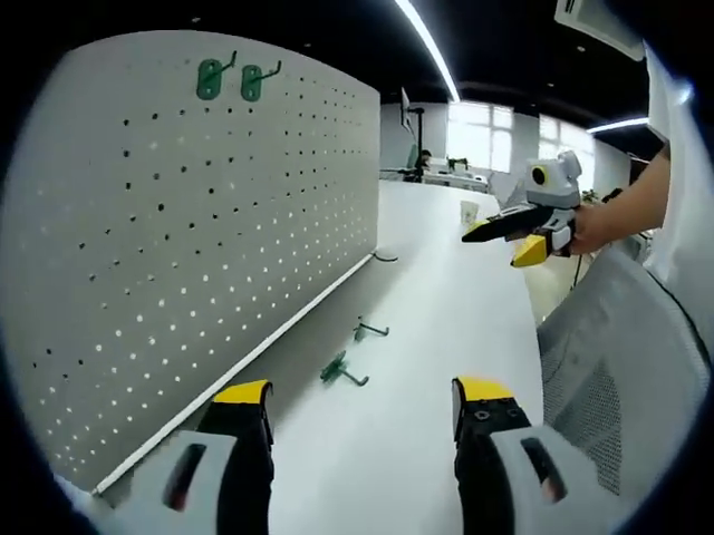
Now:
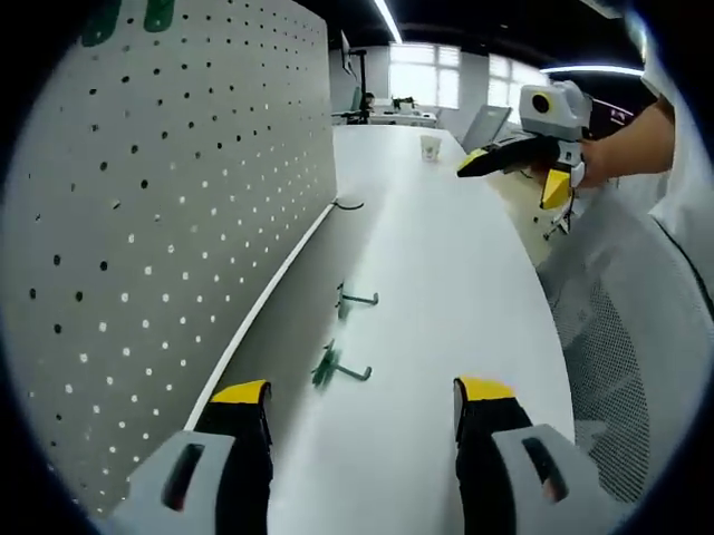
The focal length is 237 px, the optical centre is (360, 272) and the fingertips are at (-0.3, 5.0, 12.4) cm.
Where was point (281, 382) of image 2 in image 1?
[284, 389]
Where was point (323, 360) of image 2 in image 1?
[332, 362]
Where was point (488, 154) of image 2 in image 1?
[490, 223]
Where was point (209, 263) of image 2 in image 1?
[248, 287]
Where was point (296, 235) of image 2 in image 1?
[333, 276]
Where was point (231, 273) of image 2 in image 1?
[265, 298]
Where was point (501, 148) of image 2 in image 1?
[503, 218]
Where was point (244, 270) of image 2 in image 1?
[277, 298]
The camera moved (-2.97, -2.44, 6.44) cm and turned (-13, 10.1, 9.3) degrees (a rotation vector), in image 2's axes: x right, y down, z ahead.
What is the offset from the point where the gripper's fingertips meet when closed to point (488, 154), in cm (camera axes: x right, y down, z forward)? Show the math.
Match in image 1: (490, 223)
Lens distortion: too large to triangulate
Depth ≈ 19.9 cm
Right of the camera ≈ 13.4 cm
Down from the camera ≈ -12.5 cm
Offset = (right, down, depth) − fingertips = (13.4, -12.5, 19.9) − (-0.3, 5.0, 12.4) = (13.7, -17.5, 7.5) cm
Would closing now pinch that exact spot? no
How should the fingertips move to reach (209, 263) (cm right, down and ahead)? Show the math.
Match in image 1: (248, 287)
Lens distortion: too large to triangulate
Depth ≈ 17.0 cm
Right of the camera ≈ -12.8 cm
Down from the camera ≈ -0.8 cm
Offset = (right, down, depth) − fingertips = (-12.8, -0.8, 17.0) − (-0.3, 5.0, 12.4) = (-12.5, -5.8, 4.6) cm
Would closing now pinch that exact spot? no
